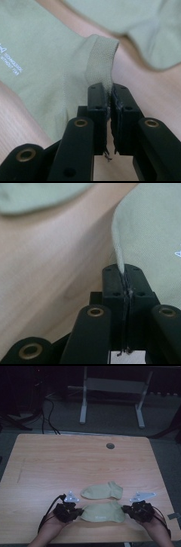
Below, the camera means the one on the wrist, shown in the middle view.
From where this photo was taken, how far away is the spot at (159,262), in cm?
Somewhere near 10.4cm.
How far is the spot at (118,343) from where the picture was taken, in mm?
It's 77mm away.
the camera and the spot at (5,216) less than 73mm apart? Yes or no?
No.
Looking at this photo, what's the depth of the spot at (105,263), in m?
0.146m.
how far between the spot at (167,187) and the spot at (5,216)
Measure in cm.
Roughly 11.9cm.
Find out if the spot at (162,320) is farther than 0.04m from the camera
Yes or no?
Yes.
